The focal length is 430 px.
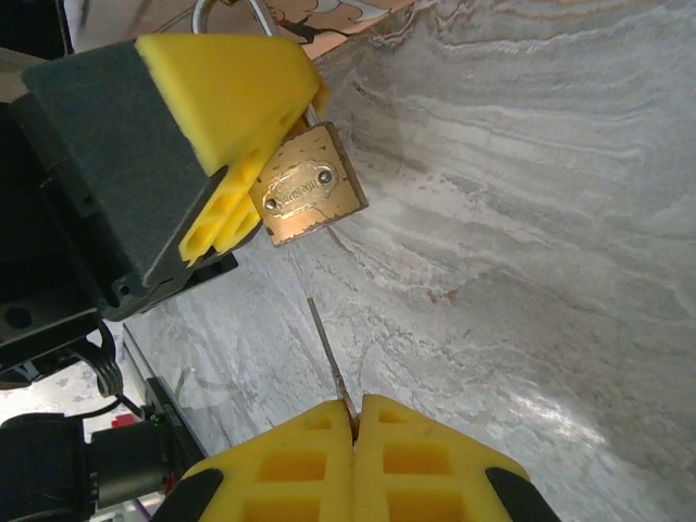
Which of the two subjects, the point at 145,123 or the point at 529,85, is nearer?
the point at 145,123

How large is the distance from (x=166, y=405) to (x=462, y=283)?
369 millimetres

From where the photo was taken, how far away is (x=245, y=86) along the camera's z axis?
0.084 m

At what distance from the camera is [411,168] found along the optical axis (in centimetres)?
13.8

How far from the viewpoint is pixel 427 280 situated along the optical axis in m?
0.133

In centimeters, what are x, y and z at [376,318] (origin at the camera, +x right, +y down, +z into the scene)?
(1.0, 2.1, 15.3)

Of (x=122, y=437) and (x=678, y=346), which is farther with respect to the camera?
(x=122, y=437)

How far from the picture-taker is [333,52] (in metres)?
0.171

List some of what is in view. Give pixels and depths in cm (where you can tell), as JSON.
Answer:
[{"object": "key", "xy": [327, 350]}, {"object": "padlock", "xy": [309, 196], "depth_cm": 9.1}]

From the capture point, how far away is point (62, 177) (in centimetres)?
8.7

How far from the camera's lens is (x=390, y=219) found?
146 mm

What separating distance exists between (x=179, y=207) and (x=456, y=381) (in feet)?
0.294

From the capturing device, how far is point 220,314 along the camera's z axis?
288mm

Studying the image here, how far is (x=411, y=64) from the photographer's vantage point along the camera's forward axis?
0.136 m

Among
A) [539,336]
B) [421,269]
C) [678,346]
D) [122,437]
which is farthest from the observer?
[122,437]

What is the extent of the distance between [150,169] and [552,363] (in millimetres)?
97

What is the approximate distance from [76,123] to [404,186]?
93 mm

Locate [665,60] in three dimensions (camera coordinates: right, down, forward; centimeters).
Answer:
(6.1, -3.9, 8.1)
